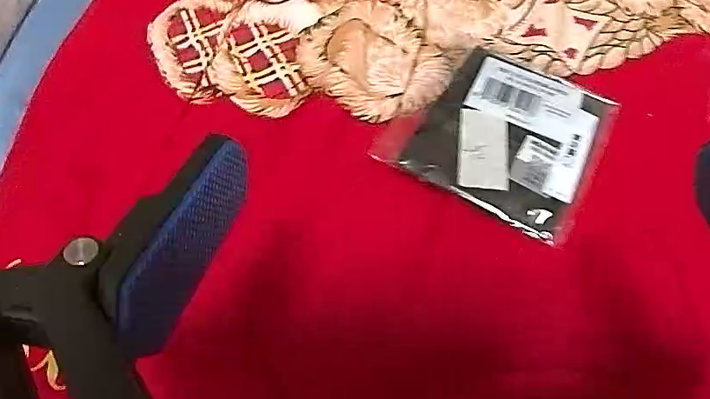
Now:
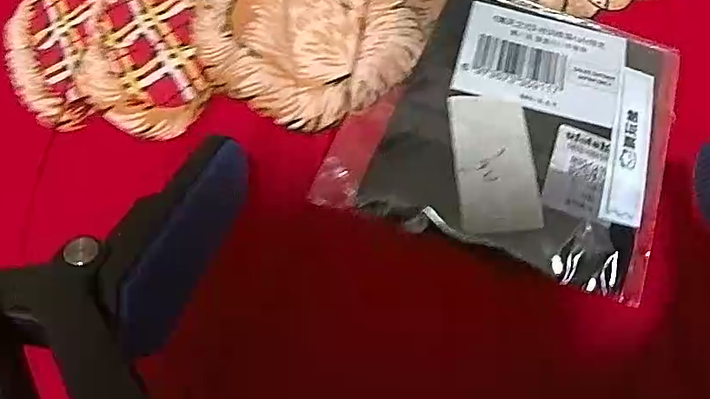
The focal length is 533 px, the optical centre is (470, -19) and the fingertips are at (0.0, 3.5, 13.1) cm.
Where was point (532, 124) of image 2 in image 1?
[511, 132]
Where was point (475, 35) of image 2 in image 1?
[484, 76]
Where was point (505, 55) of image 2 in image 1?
[501, 90]
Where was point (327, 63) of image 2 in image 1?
[388, 84]
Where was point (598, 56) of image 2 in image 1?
[562, 100]
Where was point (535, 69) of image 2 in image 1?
[519, 102]
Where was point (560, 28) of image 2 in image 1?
[540, 80]
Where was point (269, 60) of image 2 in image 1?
[352, 77]
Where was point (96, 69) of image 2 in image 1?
[223, 68]
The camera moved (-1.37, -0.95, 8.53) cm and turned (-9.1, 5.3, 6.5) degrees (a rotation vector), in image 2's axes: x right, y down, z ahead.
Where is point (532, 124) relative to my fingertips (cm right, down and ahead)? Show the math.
In image 1: (511, 132)
Lens distortion: small
With the camera's turn undone = (511, 132) rotated by (9.1, -5.3, -6.5) degrees = (473, 41)
Shift in y = 41 - 124 = -83 px
Pixels from centre = 41 - (-19) = 60 px
Depth = (focal length * move down - pixels from centre * move ahead) / shift = (533 * (-0.95) - 60 * 8.53) / (-83) = (-506.35 - 511.8) / (-83) = -1018.15 / (-83) = 12.3 cm
Right of the camera = (x - centre x) * depth / focal length = (532 - 470) * 12.3 / 533 = 1.4 cm
Down from the camera = (y - centre y) * depth / focal length = (124 - (-19)) * 12.3 / 533 = 3.3 cm
From the fingertips = (right, down, depth) - fingertips = (1.4, 3.3, 12.3) - (0.0, 3.5, 13.1) = (1.4, -0.2, -0.8) cm
Is that point where the fingertips would close? yes
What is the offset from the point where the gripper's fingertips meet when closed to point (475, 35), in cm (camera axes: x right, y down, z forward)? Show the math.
In image 1: (484, 76)
Lens distortion: small
With the camera's turn undone = (484, 76) rotated by (9.1, -5.3, -6.5) degrees = (441, -9)
Shift in y = -9 - 35 = -44 px
Pixels from centre = -9 - (-19) = 10 px
Depth = (focal length * move down - pixels from centre * move ahead) / shift = (533 * (-0.95) - 10 * 8.53) / (-44) = (-506.35 - 85.3) / (-44) = -591.65 / (-44) = 13.4 cm
Right of the camera = (x - centre x) * depth / focal length = (475 - 470) * 13.4 / 533 = 0.1 cm
Down from the camera = (y - centre y) * depth / focal length = (35 - (-19)) * 13.4 / 533 = 1.4 cm
From the fingertips = (right, down, depth) - fingertips = (0.1, 1.4, 13.4) - (0.0, 3.5, 13.1) = (0.1, -2.1, 0.3) cm
Is that point where the fingertips would close? no
